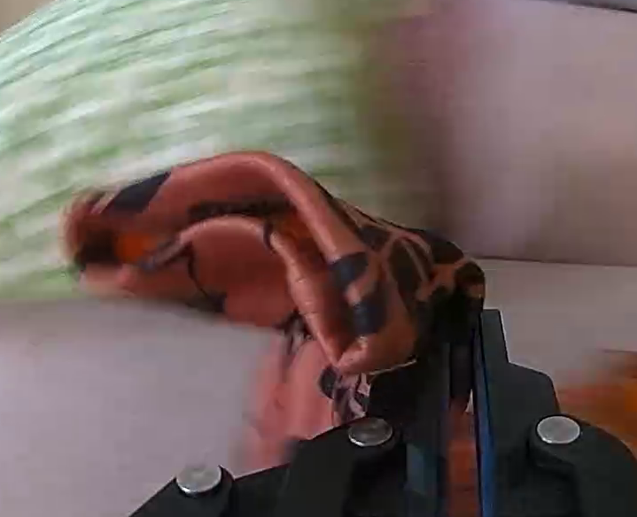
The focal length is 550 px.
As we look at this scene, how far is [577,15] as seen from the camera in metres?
0.369

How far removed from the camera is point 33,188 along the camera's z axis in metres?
0.346

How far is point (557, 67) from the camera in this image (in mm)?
387

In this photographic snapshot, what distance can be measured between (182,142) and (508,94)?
256mm

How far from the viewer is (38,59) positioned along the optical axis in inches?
12.54

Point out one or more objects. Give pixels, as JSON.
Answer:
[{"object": "garment", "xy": [313, 250]}]

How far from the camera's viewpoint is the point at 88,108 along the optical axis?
1.102 feet

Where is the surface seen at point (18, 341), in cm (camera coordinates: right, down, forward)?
(-20.2, 5.9, 31.9)

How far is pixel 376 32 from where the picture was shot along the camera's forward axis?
0.395 metres

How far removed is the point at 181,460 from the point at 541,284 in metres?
0.267

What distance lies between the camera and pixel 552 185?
425 millimetres

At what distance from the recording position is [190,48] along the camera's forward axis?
0.326 m

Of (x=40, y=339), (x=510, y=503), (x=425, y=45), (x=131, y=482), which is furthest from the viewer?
(x=425, y=45)

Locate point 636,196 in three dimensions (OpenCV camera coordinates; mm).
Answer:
(272, -50, 409)

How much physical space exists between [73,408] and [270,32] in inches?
10.38

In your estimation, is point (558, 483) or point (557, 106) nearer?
point (558, 483)

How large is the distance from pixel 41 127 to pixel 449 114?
318 millimetres

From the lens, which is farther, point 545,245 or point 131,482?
point 545,245
